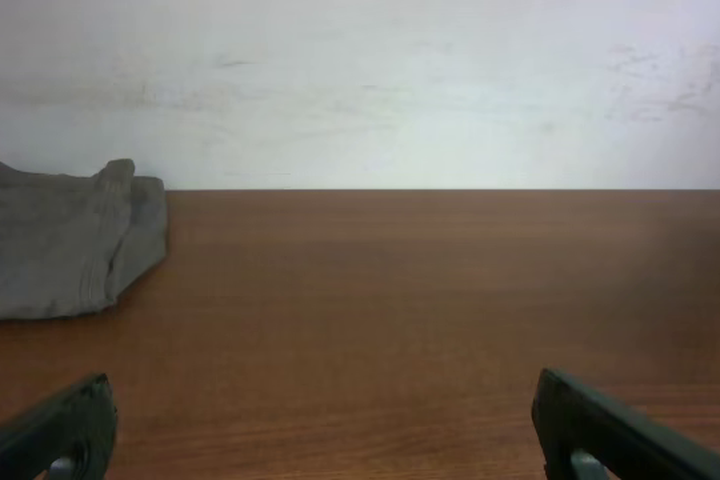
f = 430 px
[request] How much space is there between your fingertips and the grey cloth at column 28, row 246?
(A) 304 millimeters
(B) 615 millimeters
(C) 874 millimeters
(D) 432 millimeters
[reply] (D) 432 millimeters
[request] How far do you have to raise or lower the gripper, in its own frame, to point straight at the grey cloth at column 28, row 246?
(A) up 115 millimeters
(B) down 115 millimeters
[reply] (B) down 115 millimeters
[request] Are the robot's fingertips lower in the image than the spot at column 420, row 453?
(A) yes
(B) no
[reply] (B) no
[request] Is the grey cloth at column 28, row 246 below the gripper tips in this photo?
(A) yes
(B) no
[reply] (B) no
